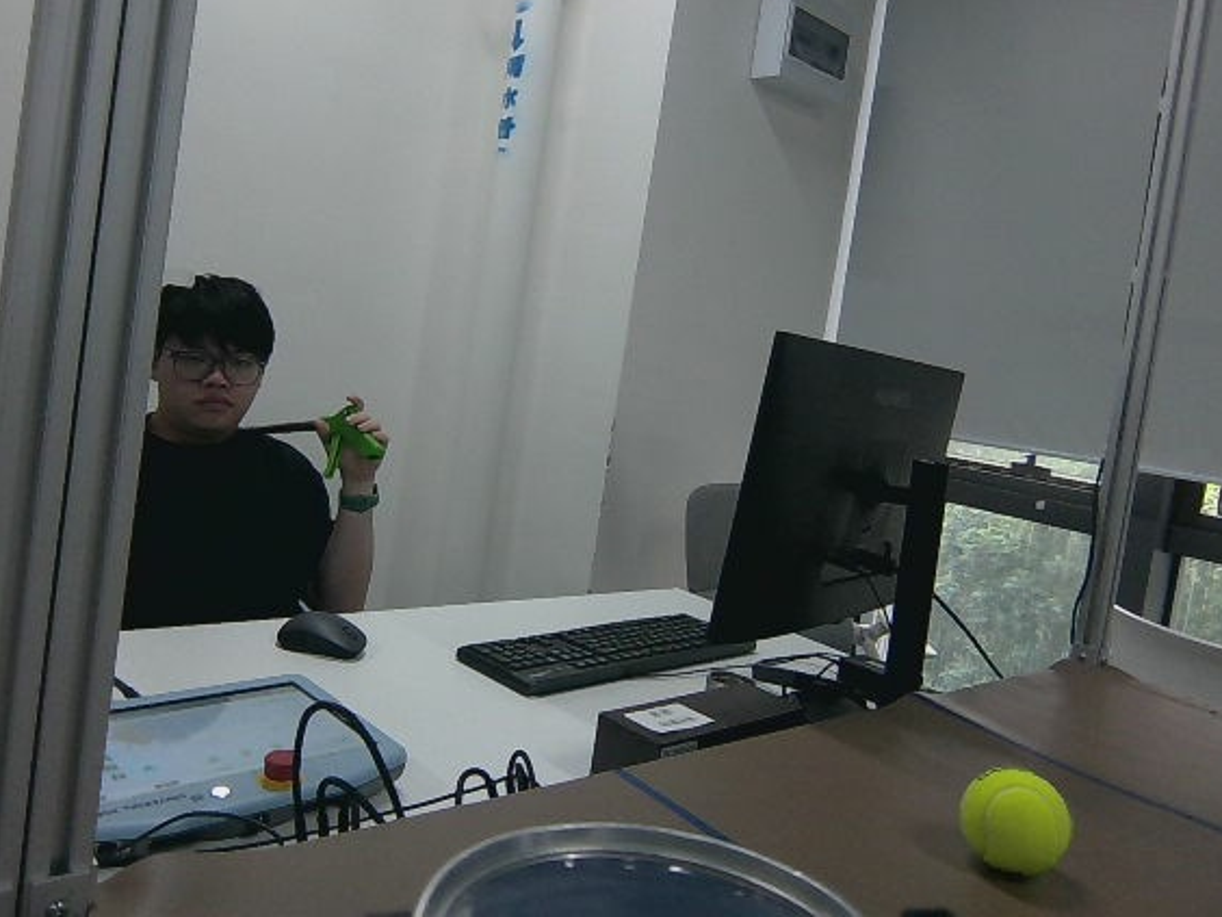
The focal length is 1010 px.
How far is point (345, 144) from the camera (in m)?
2.526
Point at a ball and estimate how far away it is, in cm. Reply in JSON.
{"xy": [1015, 818], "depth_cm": 64.9}
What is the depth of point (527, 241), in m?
2.592
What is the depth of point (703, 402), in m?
2.613
